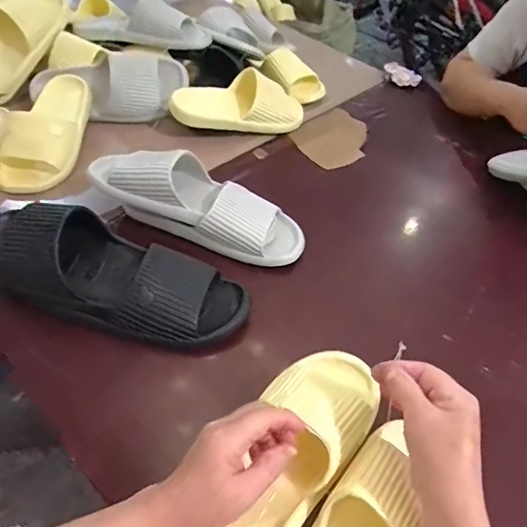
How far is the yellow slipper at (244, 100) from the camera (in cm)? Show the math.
Edge pixels: (171, 96), (302, 108)
Actual size across the line of sight ≈ 24.8 cm
Apparent size = √((302 − 171)² + (108 − 96)²) = 132 px
Focal length ≈ 440 px
Distance from the camera = focal length × actual size / apparent size = 440 × 24.8 / 132 = 82.7 cm
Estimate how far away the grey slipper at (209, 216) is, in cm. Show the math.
Edge pixels: (93, 162), (304, 248)
Actual size across the line of sight ≈ 32.9 cm
Apparent size = √((304 − 93)² + (248 − 162)²) = 228 px
Distance from the camera = focal length × actual size / apparent size = 440 × 32.9 / 228 = 63.5 cm
